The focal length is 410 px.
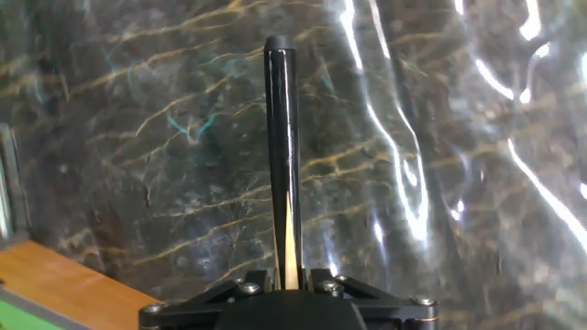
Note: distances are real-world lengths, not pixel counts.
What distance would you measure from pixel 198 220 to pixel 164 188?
38mm

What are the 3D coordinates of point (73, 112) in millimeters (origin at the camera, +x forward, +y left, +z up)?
(337, 180, 39)

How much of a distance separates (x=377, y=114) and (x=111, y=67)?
21.6 centimetres

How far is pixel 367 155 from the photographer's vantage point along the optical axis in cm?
33.7

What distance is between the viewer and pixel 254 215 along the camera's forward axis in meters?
0.35

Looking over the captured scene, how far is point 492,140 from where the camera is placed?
334mm

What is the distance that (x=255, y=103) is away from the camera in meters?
0.34

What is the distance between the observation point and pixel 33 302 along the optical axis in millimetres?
282

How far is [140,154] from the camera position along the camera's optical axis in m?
0.34

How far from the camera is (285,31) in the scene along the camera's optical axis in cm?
32.8

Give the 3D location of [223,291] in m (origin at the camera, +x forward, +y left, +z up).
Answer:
(0.136, 0.024, -0.042)

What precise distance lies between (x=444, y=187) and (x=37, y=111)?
337 millimetres

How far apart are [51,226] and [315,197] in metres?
0.22

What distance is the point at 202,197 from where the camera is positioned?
1.126 ft

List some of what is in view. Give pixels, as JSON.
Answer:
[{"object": "cue stick", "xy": [281, 157]}]
